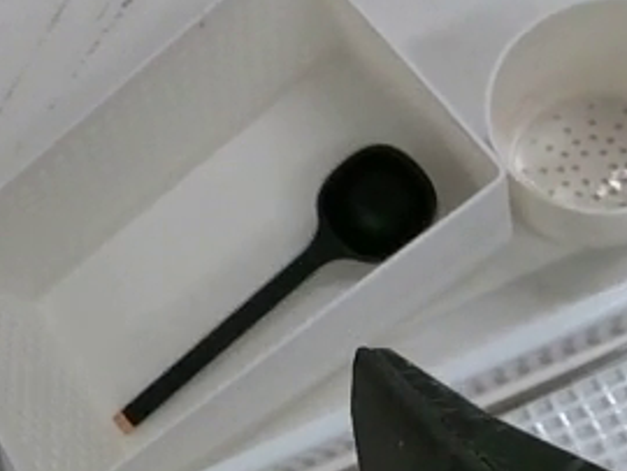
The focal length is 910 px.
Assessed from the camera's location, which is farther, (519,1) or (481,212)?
(519,1)

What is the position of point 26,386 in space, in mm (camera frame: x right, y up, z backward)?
(-121, -64, -369)

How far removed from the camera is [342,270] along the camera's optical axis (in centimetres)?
40.2

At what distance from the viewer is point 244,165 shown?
1.389ft

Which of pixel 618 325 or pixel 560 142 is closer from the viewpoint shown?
pixel 618 325

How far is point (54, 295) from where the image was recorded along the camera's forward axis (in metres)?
0.429

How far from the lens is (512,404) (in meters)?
0.375

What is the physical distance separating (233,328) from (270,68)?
0.115 meters

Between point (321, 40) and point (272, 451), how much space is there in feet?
0.585

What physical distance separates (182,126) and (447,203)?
115mm

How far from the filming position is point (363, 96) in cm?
41.3

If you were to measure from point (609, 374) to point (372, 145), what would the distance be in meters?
0.129

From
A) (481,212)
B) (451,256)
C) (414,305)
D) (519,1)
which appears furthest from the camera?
(519,1)

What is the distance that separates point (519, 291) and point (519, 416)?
0.051 meters

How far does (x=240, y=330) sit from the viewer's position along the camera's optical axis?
15.84 inches

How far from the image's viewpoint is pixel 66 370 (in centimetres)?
41.5

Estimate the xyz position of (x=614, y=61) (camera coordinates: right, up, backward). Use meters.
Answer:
(0.111, 0.065, -0.365)

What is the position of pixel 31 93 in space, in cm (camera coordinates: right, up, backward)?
(-14.8, 7.5, -46.5)

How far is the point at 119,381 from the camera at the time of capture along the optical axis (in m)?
0.415

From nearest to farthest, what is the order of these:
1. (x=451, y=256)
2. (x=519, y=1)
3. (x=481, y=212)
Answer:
(x=481, y=212) → (x=451, y=256) → (x=519, y=1)

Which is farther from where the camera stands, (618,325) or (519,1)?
(519,1)

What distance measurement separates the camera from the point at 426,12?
0.425 metres

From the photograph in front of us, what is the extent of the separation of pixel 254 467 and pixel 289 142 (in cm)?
14.9
